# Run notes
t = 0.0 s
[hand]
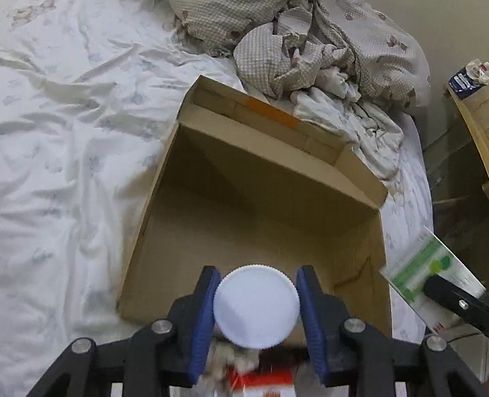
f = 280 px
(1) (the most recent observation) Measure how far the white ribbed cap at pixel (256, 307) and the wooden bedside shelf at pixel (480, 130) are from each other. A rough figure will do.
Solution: 94 cm.
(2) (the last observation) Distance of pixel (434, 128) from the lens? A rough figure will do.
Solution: 94 cm.
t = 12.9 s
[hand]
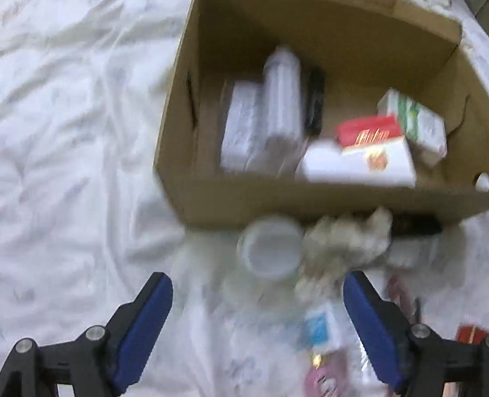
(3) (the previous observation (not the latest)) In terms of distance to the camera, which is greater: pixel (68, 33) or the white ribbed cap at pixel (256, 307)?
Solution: Pixel (68, 33).
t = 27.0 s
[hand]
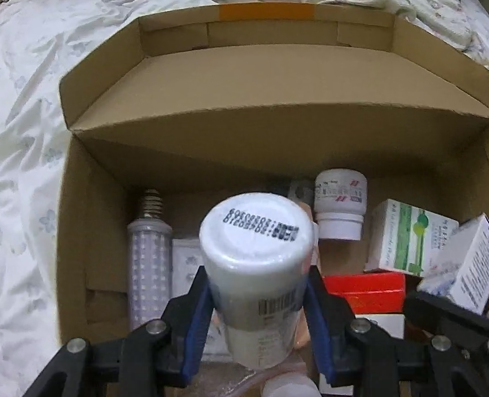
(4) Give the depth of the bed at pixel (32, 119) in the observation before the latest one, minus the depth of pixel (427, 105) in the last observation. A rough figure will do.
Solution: 10 cm.
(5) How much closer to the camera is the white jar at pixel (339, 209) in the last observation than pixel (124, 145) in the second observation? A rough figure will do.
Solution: 5 cm.
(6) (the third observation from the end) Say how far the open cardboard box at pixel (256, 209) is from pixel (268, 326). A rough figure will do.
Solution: 26 cm.
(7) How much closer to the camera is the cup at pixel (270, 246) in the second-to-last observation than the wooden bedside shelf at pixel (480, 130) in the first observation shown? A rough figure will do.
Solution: 46 cm.
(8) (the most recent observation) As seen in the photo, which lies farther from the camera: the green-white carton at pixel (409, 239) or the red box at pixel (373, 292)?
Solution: The green-white carton.
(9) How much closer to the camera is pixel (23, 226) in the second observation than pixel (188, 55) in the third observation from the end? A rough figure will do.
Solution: 30 cm.
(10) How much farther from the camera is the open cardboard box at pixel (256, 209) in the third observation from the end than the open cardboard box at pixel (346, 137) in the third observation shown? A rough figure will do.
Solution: 20 cm.
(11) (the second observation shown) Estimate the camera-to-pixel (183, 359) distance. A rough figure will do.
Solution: 17 cm.
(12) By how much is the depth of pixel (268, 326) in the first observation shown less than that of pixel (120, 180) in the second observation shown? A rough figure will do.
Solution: 11 cm.
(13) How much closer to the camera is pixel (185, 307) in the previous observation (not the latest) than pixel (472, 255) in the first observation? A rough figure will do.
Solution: 75 cm.
